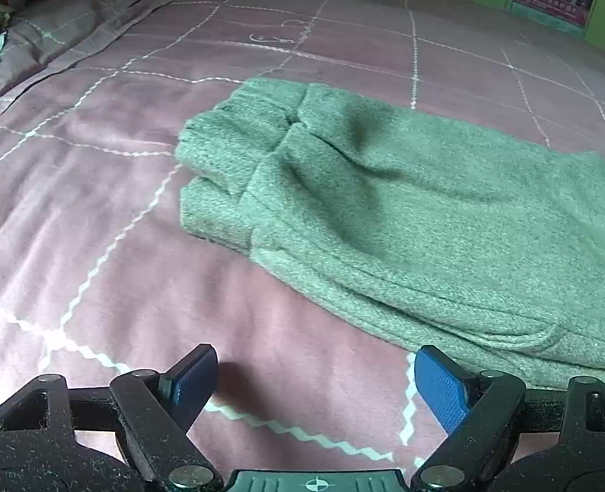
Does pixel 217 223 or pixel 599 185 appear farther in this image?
pixel 599 185

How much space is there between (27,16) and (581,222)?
667mm

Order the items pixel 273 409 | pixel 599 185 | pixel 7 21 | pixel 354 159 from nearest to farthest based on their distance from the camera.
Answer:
1. pixel 273 409
2. pixel 354 159
3. pixel 599 185
4. pixel 7 21

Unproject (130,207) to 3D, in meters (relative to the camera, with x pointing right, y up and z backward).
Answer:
(-0.097, 0.021, -0.229)

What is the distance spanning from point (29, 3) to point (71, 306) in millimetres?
548

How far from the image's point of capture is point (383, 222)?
0.22 metres

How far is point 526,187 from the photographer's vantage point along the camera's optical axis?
0.29 m

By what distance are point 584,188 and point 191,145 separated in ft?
0.99

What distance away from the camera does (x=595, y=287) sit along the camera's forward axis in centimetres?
21.3

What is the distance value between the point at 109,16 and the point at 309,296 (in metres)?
0.57

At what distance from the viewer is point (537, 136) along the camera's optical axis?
39.8cm

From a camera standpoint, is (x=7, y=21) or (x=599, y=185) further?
(x=7, y=21)

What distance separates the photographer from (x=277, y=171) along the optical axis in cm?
18.4

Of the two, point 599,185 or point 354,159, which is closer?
point 354,159

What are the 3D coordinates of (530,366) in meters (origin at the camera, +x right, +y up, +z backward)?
(0.098, -0.052, -0.164)

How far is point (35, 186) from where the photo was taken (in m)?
0.24

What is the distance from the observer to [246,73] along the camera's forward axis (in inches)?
15.94

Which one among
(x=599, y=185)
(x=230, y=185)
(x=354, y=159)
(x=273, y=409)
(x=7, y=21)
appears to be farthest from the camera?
(x=7, y=21)

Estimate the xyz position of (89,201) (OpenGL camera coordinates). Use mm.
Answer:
(-125, 26, -231)

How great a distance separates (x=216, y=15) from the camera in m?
0.56

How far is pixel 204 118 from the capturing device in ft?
0.68

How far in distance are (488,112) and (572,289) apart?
0.27 meters

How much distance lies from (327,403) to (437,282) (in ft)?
0.22
